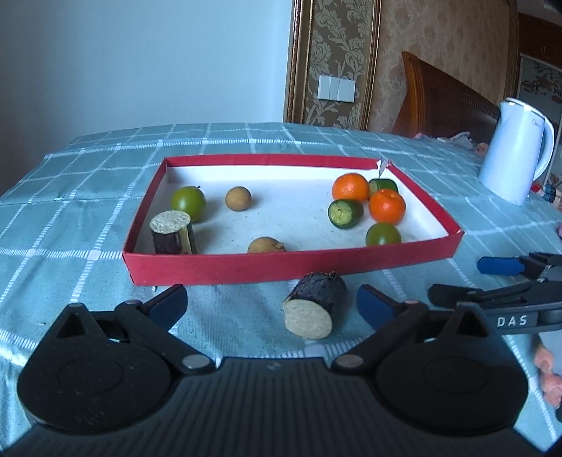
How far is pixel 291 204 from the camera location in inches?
11.48

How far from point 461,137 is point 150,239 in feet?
5.458

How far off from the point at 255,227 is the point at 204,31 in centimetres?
74.0

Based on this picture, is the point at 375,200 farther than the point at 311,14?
No

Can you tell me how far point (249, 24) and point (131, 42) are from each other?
383mm

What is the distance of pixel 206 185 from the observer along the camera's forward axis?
31.4 cm

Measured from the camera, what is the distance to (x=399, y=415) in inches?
1.55

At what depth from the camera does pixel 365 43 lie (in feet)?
2.609

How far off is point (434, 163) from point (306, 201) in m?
0.423

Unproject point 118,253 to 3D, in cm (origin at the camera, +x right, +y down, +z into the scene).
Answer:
(-14.0, 2.8, 20.7)

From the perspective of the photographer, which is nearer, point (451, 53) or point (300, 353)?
point (300, 353)

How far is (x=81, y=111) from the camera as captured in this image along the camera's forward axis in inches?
23.48

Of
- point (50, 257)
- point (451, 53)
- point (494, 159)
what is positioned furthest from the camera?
point (451, 53)

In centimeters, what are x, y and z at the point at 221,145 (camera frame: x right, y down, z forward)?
(-9.5, -14.3, 46.3)

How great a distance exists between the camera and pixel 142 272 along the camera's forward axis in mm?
169

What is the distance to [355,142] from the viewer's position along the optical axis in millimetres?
558

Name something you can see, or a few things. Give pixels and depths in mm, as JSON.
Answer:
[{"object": "longan", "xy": [266, 245], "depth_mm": 192}]

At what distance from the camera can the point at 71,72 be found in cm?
51.3
